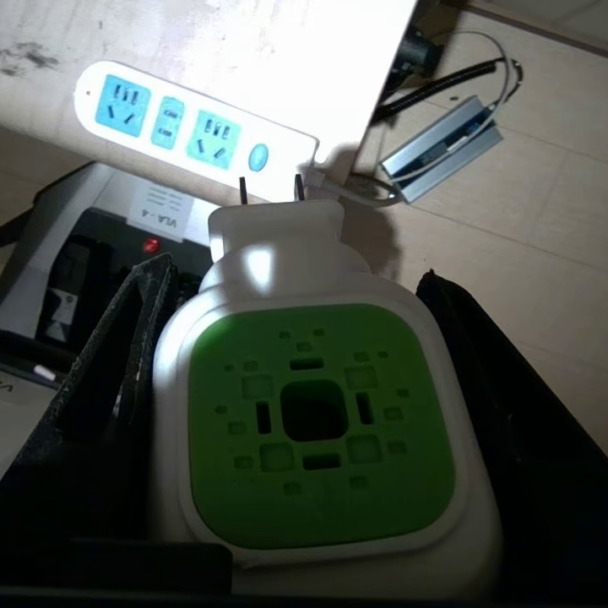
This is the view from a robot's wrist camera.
If the power strip at 137,111 were pushed straight away from the blue button at 257,157, which way would it move from the camera's view, left or right?
Answer: left
From the camera's view, can you rule out the blue button at 257,157 being to the left of the power strip at 137,111?
Answer: yes
